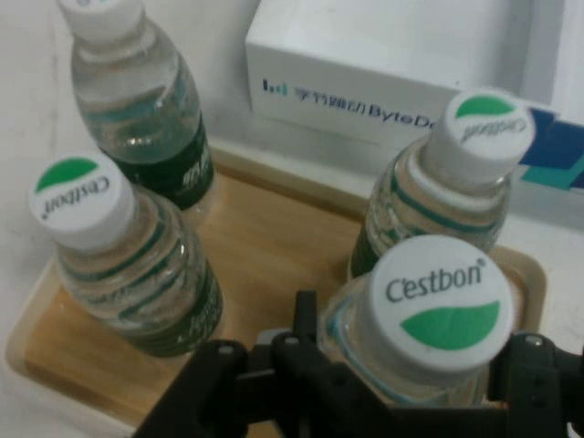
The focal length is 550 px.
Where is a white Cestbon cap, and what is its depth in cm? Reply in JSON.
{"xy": [82, 200], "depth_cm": 18.0}
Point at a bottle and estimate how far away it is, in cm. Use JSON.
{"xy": [132, 264], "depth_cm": 20.9}
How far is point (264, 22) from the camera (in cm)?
38.3
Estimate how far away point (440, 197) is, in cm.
21.7
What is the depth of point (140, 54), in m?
0.25
